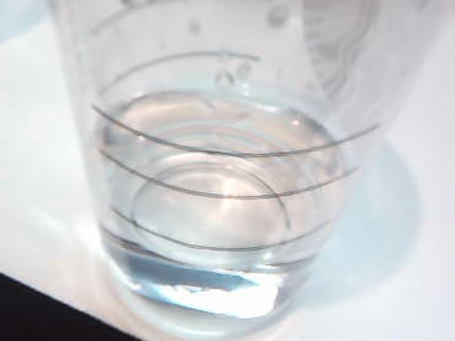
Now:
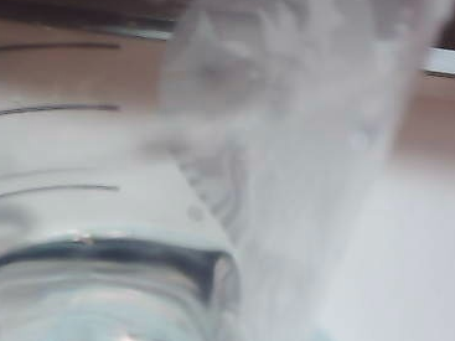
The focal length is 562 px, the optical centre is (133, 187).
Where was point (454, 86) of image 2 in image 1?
out of view
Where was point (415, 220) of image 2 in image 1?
out of view
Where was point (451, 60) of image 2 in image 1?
out of view
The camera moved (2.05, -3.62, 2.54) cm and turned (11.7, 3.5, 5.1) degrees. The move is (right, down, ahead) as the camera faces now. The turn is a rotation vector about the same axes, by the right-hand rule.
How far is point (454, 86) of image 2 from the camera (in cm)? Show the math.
In image 1: out of view, so can't triangulate
Depth ≈ 34.6 cm
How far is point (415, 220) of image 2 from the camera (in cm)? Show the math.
In image 1: out of view, so can't triangulate
Depth ≈ 24.9 cm
